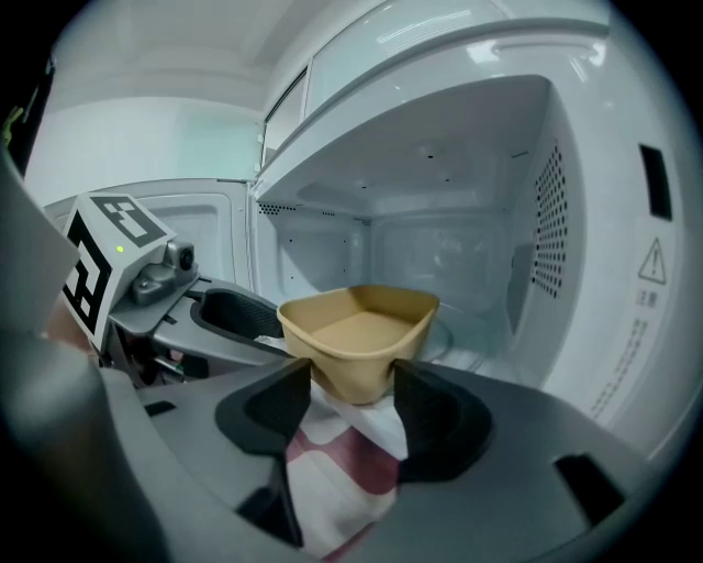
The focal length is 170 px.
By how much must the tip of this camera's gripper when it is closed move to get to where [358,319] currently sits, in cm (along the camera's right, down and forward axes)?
(1.3, -0.9, 7.0)

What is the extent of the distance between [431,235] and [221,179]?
1.173 feet

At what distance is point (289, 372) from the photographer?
0.233 ft

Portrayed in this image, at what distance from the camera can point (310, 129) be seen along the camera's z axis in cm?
9.6

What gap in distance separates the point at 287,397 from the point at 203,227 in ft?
0.77

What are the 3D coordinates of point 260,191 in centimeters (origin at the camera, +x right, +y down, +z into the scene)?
(-11.8, -11.2, 18.4)

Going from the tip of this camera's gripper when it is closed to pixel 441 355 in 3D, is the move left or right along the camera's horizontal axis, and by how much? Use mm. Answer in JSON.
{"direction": "right", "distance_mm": 101}

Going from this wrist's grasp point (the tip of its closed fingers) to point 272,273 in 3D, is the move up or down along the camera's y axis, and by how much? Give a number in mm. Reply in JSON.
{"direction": "up", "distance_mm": 62}

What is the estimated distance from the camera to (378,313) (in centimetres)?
20.7

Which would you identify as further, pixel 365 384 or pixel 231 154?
pixel 231 154

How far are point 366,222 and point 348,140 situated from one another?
29.7 cm

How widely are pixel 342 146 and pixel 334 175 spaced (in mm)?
53

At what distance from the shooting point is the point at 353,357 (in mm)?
83

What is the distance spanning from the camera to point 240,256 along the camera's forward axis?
0.21 metres

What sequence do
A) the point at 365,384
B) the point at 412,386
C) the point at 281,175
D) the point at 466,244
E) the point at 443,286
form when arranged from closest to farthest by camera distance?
the point at 412,386 → the point at 365,384 → the point at 281,175 → the point at 466,244 → the point at 443,286

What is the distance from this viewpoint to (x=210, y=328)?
8.3cm

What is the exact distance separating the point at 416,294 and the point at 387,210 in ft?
0.68

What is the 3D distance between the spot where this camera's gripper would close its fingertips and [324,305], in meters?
0.06

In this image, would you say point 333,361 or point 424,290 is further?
point 424,290

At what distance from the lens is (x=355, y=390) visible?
93 mm

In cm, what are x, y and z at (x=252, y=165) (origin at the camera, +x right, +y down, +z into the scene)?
(-97.7, -110.4, 128.4)

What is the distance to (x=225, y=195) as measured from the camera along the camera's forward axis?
176mm

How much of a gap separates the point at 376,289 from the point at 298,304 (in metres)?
0.12

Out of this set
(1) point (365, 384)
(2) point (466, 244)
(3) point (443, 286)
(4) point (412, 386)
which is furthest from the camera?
(3) point (443, 286)

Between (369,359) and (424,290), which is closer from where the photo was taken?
(369,359)

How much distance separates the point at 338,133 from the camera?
3.13 inches

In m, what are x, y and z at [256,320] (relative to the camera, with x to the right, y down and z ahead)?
(-0.093, 0.040, 0.146)
